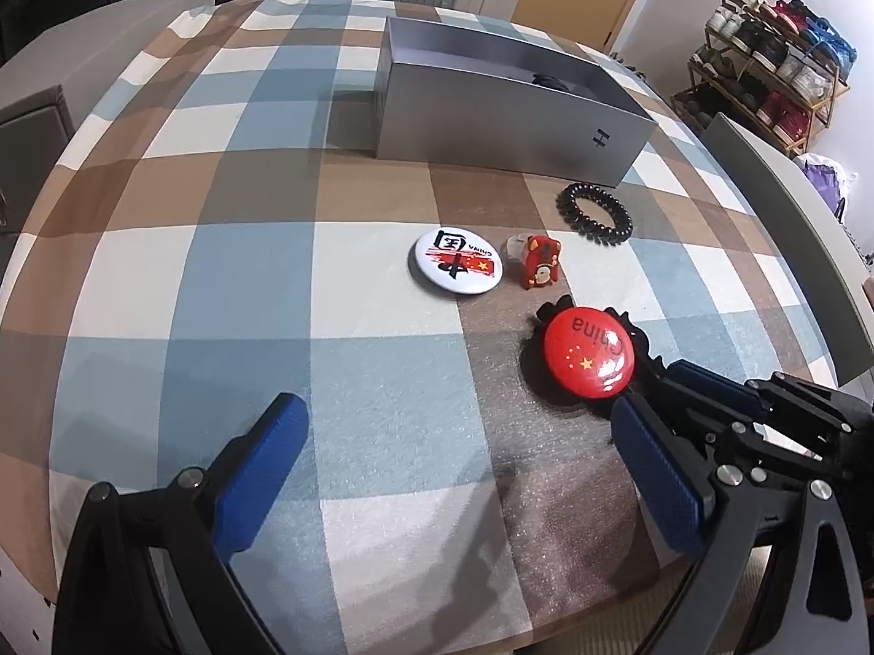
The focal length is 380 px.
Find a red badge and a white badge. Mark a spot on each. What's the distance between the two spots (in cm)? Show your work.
Red badge: pixel (586, 347), depth ≈ 15.1 cm
White badge: pixel (460, 261), depth ≈ 17.5 cm
Gap across the image ≈ 6.5 cm
Depth gap = 17.5 - 15.1 = 2.4 cm
Total distance = √(gap across the image² + depth gap²) = √(6.5² + 2.4²) = 6.9 cm
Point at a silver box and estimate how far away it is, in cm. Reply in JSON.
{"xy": [457, 95], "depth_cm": 18.4}
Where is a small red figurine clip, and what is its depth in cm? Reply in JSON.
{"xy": [538, 253], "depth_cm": 17.6}
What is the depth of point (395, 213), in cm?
19.1
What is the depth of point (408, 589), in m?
0.099
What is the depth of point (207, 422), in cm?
11.1
